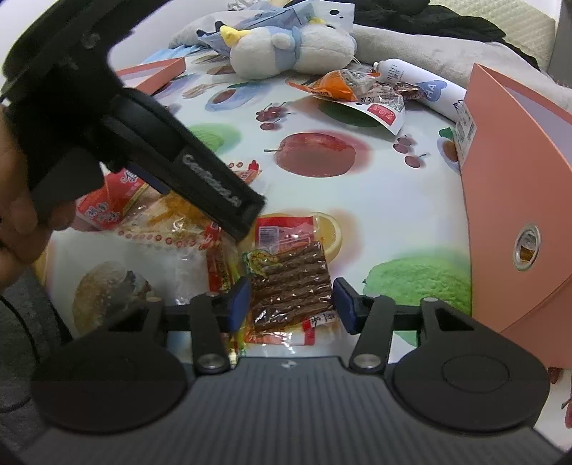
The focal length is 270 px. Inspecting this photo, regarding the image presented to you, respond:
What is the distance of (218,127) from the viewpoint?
0.31 metres

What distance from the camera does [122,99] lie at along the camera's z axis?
3.24 inches

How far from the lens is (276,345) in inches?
5.15

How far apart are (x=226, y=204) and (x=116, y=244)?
133 millimetres

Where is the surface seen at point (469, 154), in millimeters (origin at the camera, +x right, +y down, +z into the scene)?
(192, -72, 231)

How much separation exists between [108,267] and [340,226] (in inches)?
7.19

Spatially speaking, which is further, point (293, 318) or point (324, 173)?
point (324, 173)

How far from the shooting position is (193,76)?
450 millimetres

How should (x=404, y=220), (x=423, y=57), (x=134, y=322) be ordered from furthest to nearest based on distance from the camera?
(x=423, y=57) → (x=404, y=220) → (x=134, y=322)

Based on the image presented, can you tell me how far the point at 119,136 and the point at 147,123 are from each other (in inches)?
0.49

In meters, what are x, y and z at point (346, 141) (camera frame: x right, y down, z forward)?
(0.063, -0.090, 0.286)

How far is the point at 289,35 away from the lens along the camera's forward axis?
0.35m

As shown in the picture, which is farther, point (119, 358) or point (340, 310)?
point (340, 310)

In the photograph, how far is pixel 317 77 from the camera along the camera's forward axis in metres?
0.42

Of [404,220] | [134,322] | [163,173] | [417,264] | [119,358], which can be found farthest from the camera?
[404,220]

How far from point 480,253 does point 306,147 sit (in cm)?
19.9

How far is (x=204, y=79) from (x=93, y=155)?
1.369ft

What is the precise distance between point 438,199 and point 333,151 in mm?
119

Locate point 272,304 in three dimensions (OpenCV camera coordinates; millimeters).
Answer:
(-10, 45, 140)

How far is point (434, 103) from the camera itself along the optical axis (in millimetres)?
341

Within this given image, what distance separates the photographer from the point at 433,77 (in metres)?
0.33

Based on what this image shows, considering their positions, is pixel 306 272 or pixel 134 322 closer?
pixel 134 322

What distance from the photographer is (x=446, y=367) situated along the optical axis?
48mm
